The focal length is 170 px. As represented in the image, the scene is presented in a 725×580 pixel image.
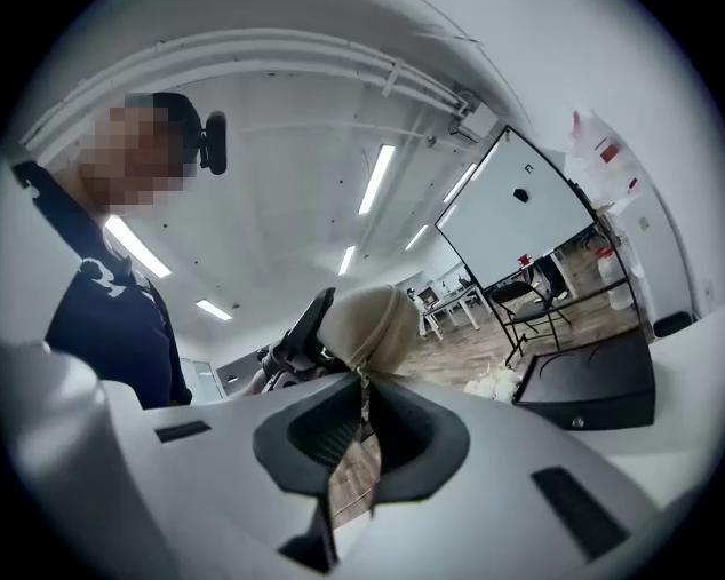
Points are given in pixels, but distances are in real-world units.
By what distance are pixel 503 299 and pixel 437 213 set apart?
5176 millimetres

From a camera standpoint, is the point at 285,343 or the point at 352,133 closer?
the point at 285,343

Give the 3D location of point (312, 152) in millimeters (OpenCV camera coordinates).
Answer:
(-780, -2127, 2213)

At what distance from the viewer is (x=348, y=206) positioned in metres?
3.705

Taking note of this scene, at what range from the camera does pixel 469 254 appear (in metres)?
1.586

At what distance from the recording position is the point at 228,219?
244.3cm

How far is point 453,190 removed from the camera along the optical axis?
3.932m

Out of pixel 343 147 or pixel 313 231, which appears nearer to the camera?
pixel 343 147

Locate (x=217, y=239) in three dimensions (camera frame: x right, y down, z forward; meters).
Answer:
(-2.720, -0.933, 2.641)

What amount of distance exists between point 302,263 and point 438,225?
13.131 feet

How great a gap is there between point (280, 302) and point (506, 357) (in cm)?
561.5

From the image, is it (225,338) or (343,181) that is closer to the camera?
(343,181)

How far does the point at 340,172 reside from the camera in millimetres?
2784

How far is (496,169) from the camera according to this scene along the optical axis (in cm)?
97.0

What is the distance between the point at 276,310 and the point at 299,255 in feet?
6.491

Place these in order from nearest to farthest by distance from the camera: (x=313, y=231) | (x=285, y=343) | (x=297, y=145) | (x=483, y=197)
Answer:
(x=285, y=343), (x=483, y=197), (x=297, y=145), (x=313, y=231)

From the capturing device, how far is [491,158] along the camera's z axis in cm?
95.7

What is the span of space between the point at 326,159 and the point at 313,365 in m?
3.208

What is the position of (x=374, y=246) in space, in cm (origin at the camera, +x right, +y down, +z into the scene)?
(41.1, -149.1, 580.9)

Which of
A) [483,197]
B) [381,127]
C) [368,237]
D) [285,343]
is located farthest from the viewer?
[368,237]

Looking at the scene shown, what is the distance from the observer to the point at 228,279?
3666 millimetres

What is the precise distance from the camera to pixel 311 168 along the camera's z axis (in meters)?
2.470

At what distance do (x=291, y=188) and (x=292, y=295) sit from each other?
3540 millimetres
